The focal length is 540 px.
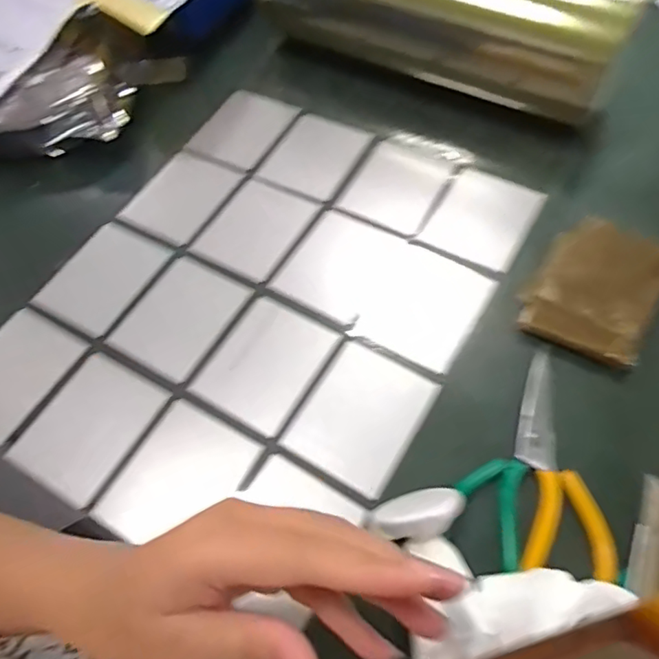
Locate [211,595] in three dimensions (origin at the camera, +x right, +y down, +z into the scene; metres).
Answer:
(-0.044, 0.100, 0.204)

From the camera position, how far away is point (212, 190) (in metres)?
0.526

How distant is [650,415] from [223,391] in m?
0.331

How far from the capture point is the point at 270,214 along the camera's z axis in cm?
50.3

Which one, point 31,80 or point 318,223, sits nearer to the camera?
point 318,223

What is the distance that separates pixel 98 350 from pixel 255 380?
137mm

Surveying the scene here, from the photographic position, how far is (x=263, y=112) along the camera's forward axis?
57.1 cm

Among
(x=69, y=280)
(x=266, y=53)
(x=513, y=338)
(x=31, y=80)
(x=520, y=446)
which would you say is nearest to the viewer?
(x=520, y=446)

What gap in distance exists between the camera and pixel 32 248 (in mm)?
510

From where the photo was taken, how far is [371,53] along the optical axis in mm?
587

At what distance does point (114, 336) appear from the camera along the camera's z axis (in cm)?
45.2

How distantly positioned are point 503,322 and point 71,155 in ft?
1.504

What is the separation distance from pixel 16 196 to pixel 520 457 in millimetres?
523

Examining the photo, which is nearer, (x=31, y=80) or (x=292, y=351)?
(x=292, y=351)

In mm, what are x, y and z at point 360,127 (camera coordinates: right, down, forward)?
(32, -210, 561)

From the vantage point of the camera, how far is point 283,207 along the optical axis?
1.661ft

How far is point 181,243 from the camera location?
497mm

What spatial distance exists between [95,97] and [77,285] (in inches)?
8.60

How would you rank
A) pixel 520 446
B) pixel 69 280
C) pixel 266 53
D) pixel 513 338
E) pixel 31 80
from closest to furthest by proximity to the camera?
1. pixel 520 446
2. pixel 513 338
3. pixel 69 280
4. pixel 31 80
5. pixel 266 53

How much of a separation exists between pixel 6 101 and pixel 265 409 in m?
0.423

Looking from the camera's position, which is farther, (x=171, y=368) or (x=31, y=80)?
(x=31, y=80)

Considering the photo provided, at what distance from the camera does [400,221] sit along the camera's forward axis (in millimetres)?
488

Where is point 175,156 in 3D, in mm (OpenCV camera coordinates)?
(-158, -178, 556)
